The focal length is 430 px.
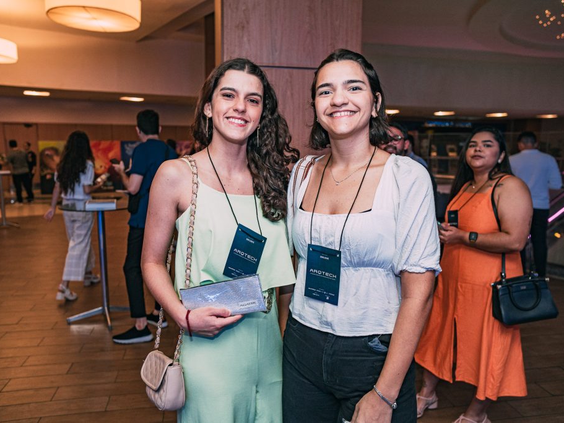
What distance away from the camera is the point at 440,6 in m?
6.85

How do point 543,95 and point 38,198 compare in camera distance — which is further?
point 38,198

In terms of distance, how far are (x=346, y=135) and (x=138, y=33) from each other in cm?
877

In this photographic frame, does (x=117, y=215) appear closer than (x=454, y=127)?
Yes

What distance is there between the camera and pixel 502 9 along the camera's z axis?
22.0 ft

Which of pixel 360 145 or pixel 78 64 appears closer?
pixel 360 145

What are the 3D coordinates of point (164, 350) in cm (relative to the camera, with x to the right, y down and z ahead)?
(-92, 109, 335)

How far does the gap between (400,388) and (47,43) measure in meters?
10.3

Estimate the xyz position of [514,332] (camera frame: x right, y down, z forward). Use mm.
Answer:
(1289, 668, 2349)

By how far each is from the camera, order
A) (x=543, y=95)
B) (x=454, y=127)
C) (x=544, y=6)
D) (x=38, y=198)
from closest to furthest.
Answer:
(x=544, y=6)
(x=543, y=95)
(x=38, y=198)
(x=454, y=127)

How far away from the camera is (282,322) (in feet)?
5.26

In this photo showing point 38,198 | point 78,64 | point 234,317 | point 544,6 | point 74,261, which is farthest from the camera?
point 38,198

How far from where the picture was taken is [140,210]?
3432mm

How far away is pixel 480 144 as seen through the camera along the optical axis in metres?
2.48

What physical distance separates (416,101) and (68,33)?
8185mm

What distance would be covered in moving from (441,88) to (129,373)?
10.2m

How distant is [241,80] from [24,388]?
105 inches

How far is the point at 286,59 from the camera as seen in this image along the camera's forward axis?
2.47m

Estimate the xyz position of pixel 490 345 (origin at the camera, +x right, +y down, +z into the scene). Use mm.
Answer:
(1141, 735, 2320)

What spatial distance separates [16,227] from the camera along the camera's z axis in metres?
8.67

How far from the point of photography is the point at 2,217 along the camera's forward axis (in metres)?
8.57

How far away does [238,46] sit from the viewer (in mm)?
2390

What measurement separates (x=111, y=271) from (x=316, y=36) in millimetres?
4464
